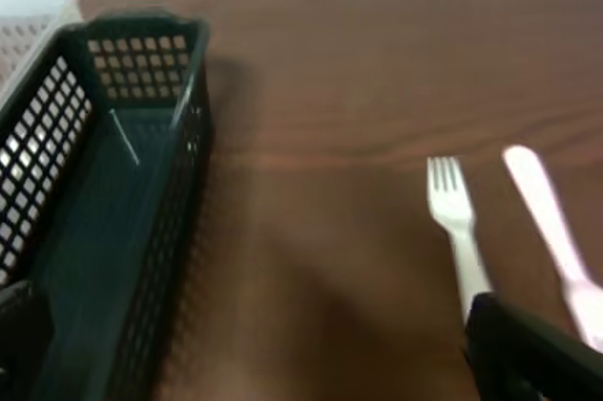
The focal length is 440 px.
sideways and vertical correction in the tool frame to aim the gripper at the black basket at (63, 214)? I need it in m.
To center the black basket at (63, 214) on the tool axis, the gripper moves 0.143 meters to the left and 0.100 meters down.

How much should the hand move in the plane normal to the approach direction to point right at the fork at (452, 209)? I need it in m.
In the tool frame, pointing the fingers straight at the fork at (452, 209) calls for a shift of 0.131 meters to the right and 0.082 meters down.

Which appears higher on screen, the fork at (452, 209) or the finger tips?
The fork at (452, 209) is higher in the photo.

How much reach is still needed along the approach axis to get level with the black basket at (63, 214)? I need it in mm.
207 millimeters forward.

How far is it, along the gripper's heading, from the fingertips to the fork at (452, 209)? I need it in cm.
18.5 centimeters from the fingertips.

